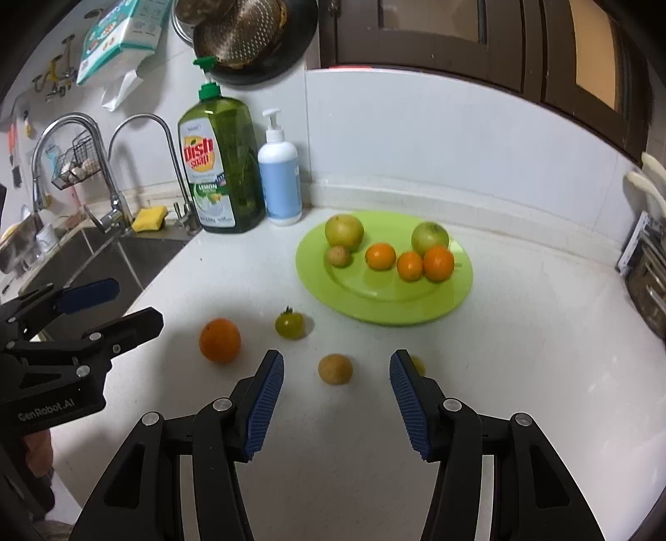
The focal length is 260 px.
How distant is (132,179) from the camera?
1.630 ft

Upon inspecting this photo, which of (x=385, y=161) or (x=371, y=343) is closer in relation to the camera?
(x=371, y=343)

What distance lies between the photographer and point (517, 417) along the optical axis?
0.063m

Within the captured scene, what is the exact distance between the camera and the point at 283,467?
0.155 m

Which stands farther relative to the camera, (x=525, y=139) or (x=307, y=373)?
(x=525, y=139)

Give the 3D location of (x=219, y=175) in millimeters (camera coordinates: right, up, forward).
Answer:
(-169, 159, 317)

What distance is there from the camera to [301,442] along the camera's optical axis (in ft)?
0.560

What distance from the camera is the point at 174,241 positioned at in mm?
432

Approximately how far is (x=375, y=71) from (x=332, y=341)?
1.234 ft

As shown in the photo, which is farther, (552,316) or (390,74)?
(390,74)

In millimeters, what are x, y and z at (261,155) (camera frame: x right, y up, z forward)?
(-107, 187, 324)

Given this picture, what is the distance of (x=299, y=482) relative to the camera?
14.7cm

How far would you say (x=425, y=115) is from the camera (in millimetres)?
308

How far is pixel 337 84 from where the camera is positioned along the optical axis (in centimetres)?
30.3

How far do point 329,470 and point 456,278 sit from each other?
24.1 cm

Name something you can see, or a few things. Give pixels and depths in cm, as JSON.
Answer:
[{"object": "lime-green plate", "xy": [374, 303], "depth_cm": 26.3}]

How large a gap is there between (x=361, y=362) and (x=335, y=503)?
0.127 metres

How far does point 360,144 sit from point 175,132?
394mm
